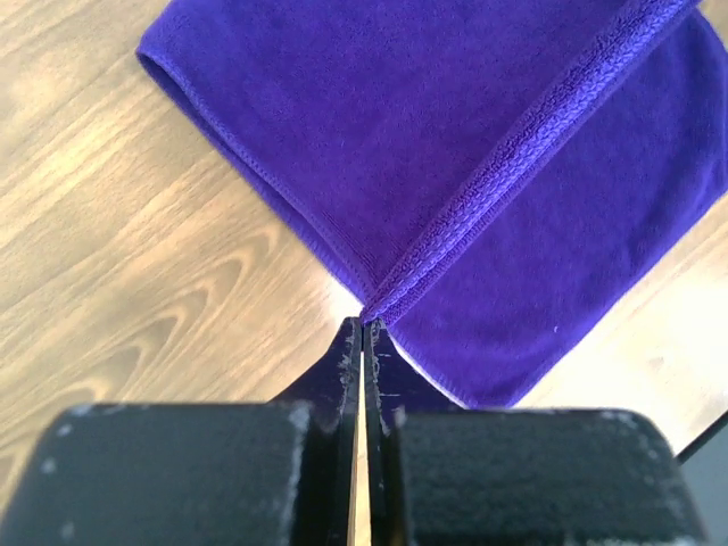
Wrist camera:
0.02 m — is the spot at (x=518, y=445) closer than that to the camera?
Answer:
no
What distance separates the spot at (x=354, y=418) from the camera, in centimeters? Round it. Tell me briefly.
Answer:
From where the picture was taken, the spot at (x=354, y=418) is about 7 cm away.
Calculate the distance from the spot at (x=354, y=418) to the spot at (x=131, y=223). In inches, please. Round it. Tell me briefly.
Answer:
The distance from the spot at (x=354, y=418) to the spot at (x=131, y=223) is 9 in.
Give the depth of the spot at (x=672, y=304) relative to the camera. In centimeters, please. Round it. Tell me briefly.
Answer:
From the lens, the spot at (x=672, y=304) is about 30 cm away.
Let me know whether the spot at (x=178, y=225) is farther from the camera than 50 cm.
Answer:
no
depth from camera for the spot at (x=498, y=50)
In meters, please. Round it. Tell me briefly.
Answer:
The spot at (x=498, y=50) lies at roughly 0.24 m from the camera.
